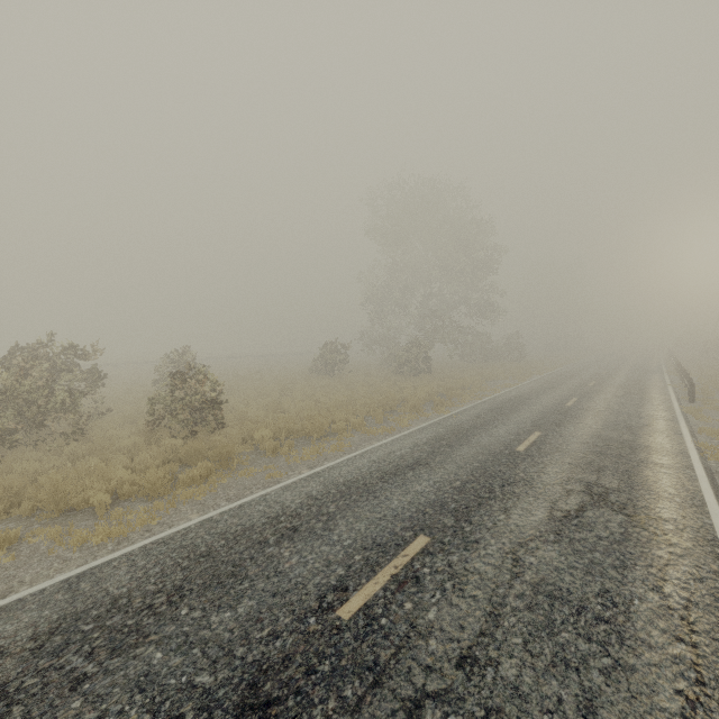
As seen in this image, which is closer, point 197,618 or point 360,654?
point 360,654

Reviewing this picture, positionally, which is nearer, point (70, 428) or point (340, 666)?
point (340, 666)

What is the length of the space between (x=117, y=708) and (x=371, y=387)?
63.4 ft

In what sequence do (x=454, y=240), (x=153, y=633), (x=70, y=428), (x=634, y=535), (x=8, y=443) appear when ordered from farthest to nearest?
(x=454, y=240) > (x=70, y=428) > (x=8, y=443) > (x=634, y=535) > (x=153, y=633)

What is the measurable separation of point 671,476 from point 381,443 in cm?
688

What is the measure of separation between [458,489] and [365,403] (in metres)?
9.10

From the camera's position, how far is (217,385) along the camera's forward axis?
507 inches

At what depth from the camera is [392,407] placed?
1652 centimetres

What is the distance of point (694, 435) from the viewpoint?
11.5 meters

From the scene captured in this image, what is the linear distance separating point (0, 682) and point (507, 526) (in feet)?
20.6

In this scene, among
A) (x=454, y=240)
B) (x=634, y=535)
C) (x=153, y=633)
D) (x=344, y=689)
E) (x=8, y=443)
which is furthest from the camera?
(x=454, y=240)

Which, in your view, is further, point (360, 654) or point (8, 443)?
point (8, 443)

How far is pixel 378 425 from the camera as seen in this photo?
1367 cm

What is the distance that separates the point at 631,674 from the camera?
336 centimetres

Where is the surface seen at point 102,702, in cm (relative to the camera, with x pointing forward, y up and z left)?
(311, -297, 222)

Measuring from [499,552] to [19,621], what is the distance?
19.7ft

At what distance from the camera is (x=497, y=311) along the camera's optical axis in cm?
3272

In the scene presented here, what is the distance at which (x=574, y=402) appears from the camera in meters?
16.0

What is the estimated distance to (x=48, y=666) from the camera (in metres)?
3.49

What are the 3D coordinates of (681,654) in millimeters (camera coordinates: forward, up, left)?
(3580, -2937, -3205)

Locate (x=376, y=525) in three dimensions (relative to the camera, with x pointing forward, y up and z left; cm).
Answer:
(595, -274, -29)

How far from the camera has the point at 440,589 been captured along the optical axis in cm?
443

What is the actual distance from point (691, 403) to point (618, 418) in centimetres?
697
